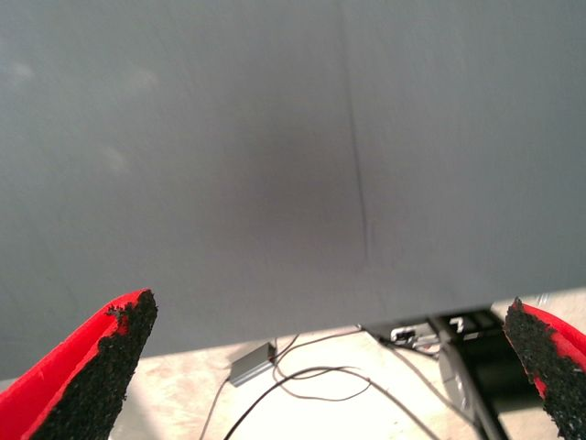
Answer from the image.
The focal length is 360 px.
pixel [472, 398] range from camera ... 536 millimetres.
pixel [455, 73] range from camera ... 239 millimetres.
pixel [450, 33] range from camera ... 229 millimetres.
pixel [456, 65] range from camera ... 237 millimetres.
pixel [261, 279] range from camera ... 305 millimetres.
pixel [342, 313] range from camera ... 325 millimetres.
